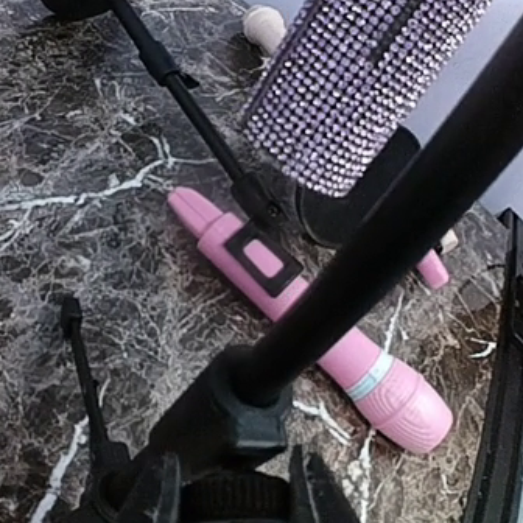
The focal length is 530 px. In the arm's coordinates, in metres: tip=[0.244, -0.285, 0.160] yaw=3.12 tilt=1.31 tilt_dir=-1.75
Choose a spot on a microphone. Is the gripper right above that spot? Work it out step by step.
Microphone: pixel (389, 394)
Spot straight below the gripper: (236, 478)
Error right in the image: about 0.173 m
Error up in the image: about 0.109 m
Image right, in the arm's axes = (cos(yaw), sin(yaw)) = (cos(3.12), sin(3.12)) = (-1.000, 0.022)
Image up, in the arm's axes = (-sin(yaw), cos(yaw)) = (-0.022, -1.000)
Move = error right * image right + error up * image up = 0.173 * (-1.000, 0.022) + 0.109 * (-0.022, -1.000) = (-0.175, -0.105) m
New position = tip + move = (0.244, -0.285) + (-0.175, -0.105) = (0.069, -0.390) m
Distance to move = sqrt((-0.175)^2 + (-0.105)^2) = 0.204 m
Lined up (within 0.02 m)? 0.204 >= 0.02, so no
